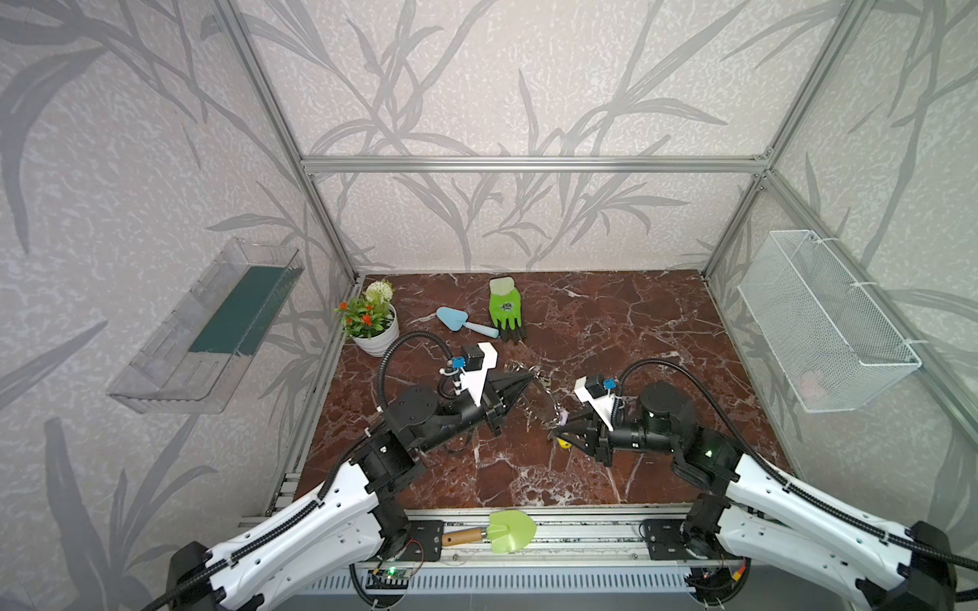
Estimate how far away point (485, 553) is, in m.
0.740
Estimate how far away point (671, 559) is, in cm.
72.9
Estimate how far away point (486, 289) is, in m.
1.188
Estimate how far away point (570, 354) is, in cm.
103.7
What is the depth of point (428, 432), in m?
0.510
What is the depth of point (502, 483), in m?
0.827
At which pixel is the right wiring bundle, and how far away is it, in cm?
(712, 585), 73.6 cm
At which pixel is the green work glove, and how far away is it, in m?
(505, 302), 1.138 m
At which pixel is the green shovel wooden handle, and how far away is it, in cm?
(506, 531), 75.1 cm
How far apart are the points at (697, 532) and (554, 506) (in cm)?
27.7
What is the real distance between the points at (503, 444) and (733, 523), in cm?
47.0
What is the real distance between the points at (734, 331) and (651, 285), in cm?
27.7
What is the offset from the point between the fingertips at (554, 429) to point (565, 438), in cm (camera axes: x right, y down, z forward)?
1.8, 1.0, -1.7
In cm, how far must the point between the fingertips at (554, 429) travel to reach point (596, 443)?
8.2
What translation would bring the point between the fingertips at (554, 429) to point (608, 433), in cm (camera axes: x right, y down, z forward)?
7.8, -1.9, -7.4
